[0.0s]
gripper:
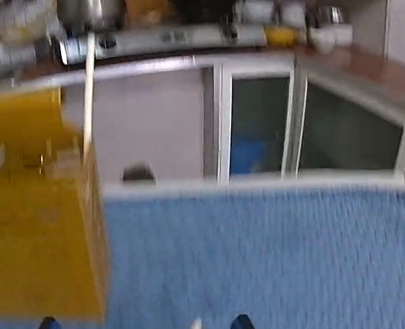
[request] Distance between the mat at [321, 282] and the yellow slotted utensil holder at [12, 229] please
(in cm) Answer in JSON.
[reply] {"value_cm": 26.0}
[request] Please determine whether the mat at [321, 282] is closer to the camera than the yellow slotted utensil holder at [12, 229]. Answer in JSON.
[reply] {"value": false}
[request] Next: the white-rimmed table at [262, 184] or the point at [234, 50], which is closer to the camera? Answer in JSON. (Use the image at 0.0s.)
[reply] {"value": "white-rimmed table at [262, 184]"}
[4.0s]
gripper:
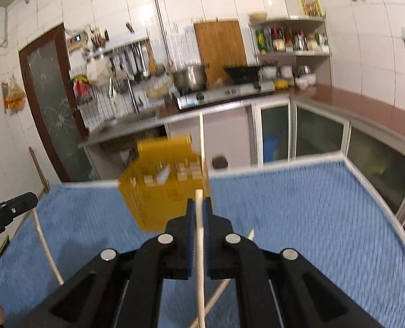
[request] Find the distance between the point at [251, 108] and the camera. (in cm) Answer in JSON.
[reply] {"value_cm": 116.5}
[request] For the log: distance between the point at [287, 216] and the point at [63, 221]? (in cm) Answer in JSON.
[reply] {"value_cm": 57.1}
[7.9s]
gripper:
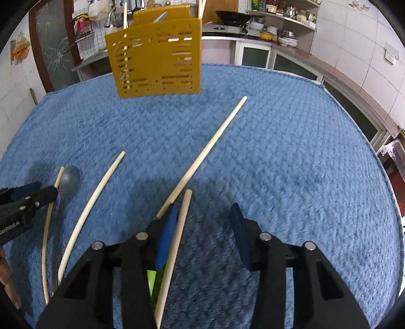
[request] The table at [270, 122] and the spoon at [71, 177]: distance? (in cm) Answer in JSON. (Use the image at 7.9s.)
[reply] {"value_cm": 26.5}
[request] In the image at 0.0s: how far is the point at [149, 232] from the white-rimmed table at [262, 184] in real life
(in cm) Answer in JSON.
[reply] {"value_cm": 16.3}
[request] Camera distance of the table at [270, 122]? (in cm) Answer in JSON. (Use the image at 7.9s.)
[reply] {"value_cm": 20.1}
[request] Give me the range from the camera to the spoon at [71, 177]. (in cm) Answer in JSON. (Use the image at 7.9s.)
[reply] {"value_cm": 12.8}
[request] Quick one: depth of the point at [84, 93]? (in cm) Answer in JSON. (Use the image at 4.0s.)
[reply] {"value_cm": 130.9}
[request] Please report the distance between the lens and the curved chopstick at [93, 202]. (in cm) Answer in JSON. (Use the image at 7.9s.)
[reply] {"value_cm": 12.2}
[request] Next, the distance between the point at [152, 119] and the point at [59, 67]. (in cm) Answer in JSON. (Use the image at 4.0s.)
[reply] {"value_cm": 119.8}
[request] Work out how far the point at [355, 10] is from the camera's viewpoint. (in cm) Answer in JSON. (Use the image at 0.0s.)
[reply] {"value_cm": 158.8}
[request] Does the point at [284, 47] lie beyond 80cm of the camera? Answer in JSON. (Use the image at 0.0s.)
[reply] {"value": true}
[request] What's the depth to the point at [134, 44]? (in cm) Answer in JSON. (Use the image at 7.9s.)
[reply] {"value_cm": 16.1}
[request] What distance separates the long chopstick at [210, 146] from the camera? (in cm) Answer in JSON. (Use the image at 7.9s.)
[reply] {"value_cm": 16.4}
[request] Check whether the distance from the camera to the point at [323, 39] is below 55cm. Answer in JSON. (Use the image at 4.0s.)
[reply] {"value": false}
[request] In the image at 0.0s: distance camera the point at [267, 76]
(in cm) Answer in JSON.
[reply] {"value_cm": 126.1}
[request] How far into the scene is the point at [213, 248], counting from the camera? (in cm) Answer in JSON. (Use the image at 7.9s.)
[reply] {"value_cm": 10.8}
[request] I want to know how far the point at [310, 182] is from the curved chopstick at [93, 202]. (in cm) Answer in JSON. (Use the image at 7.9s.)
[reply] {"value_cm": 22.9}
